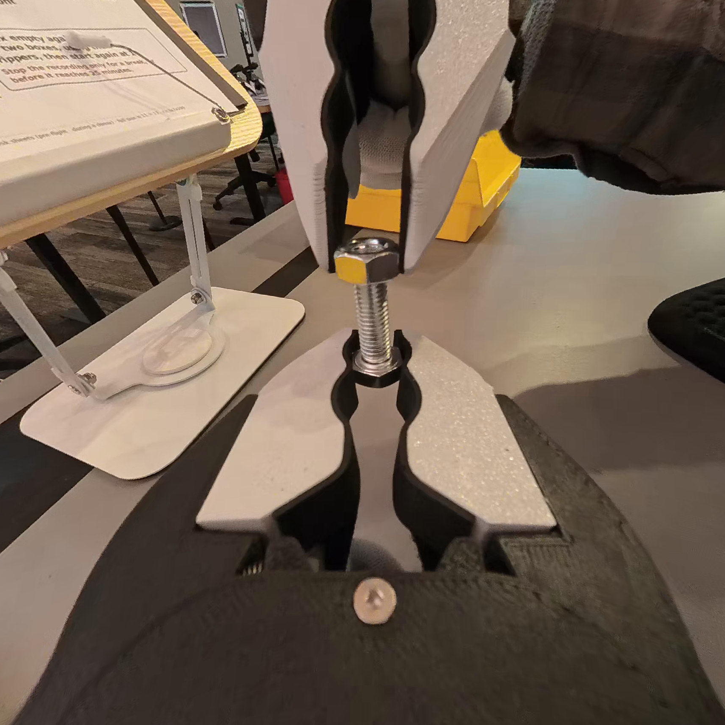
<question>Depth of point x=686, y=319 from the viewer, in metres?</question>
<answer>0.275 m from the camera.</answer>
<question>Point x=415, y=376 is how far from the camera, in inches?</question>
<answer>Around 3.9 in.</answer>
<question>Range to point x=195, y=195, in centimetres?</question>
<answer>Close to 29.1 cm.</answer>
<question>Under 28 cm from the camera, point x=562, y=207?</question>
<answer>No.</answer>
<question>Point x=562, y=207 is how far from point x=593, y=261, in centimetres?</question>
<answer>Approximately 16.6 cm.</answer>
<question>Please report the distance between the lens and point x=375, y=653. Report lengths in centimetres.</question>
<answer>Around 4.4 cm.</answer>
